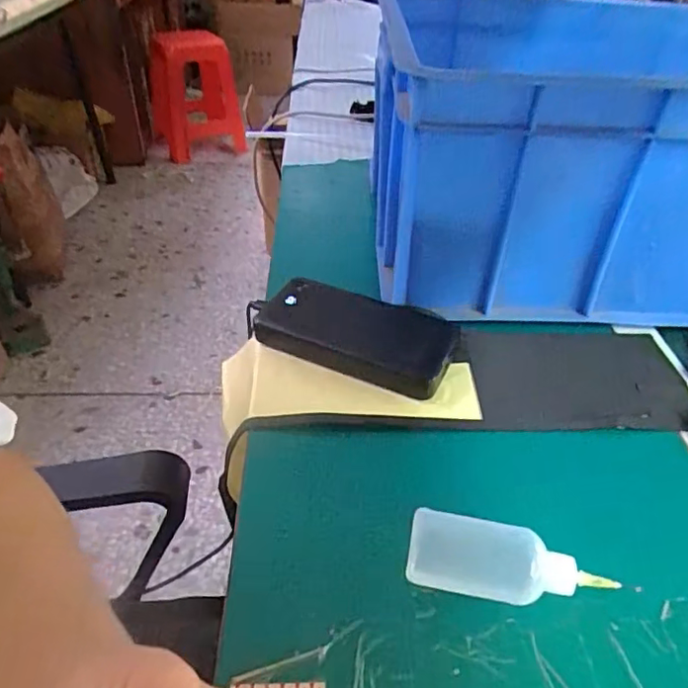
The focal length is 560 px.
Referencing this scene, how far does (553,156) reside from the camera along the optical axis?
1.308 feet

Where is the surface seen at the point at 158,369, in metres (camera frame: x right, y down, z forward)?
(-0.502, 0.068, 1.545)

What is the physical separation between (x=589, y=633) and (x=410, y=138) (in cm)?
32.4

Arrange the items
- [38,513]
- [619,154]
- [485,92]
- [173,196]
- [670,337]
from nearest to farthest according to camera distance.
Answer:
1. [38,513]
2. [485,92]
3. [619,154]
4. [670,337]
5. [173,196]

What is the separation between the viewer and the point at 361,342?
0.433 metres

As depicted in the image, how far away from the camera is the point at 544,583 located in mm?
287

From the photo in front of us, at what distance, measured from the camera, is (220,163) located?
270.0 cm

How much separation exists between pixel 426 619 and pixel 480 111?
30.6 centimetres

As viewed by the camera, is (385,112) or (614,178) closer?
(614,178)

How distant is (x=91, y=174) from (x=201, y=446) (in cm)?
169.6

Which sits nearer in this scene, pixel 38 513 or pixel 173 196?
pixel 38 513

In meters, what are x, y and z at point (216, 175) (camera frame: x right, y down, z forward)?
(-0.587, -0.781, 2.618)

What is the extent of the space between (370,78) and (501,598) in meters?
0.978

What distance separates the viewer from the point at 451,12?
61.9cm

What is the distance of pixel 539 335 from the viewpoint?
464 mm

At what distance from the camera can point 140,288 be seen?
1935 mm

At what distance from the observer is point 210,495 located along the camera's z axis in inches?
48.83

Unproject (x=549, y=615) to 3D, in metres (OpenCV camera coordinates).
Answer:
(0.106, 0.140, 0.290)

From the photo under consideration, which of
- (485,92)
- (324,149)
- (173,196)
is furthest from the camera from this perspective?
(173,196)

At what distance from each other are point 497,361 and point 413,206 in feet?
0.464

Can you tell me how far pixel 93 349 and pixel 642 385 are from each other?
1568 millimetres

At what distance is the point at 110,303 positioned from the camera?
6.177ft

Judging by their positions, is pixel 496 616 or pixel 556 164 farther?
pixel 556 164
